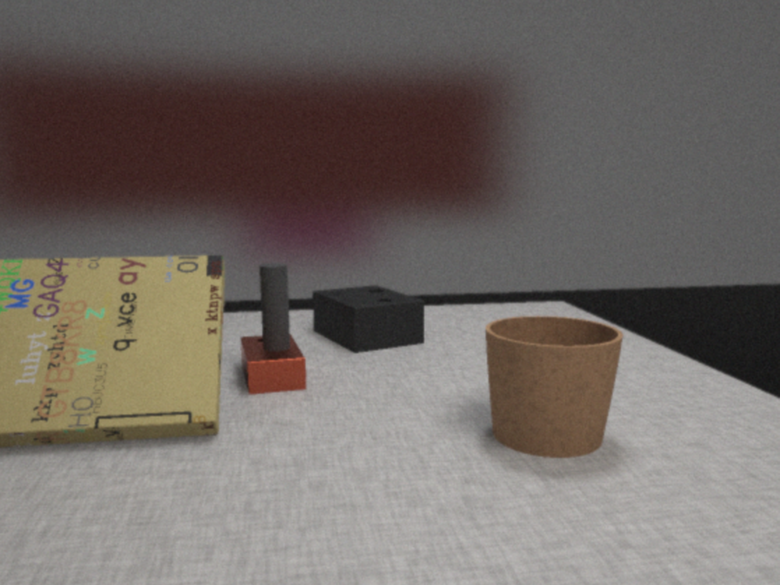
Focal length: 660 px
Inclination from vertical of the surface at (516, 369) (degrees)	5
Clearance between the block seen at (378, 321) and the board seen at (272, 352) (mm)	47
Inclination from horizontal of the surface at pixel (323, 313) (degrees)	90
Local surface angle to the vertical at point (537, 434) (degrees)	7
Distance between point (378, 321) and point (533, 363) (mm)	203
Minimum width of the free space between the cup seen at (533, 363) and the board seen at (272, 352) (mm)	117
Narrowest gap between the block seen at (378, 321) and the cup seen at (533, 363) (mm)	152
